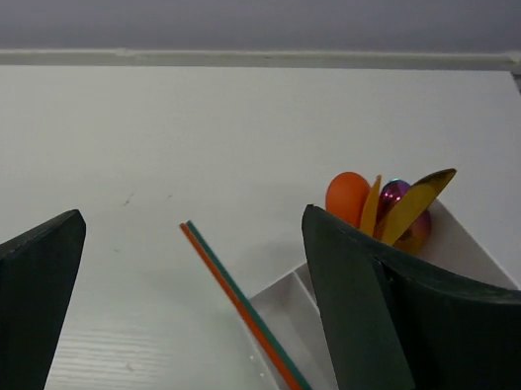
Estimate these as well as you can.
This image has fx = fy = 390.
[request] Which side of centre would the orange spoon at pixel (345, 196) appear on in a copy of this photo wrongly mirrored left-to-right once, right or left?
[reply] Left.
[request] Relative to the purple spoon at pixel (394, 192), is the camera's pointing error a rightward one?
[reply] No.
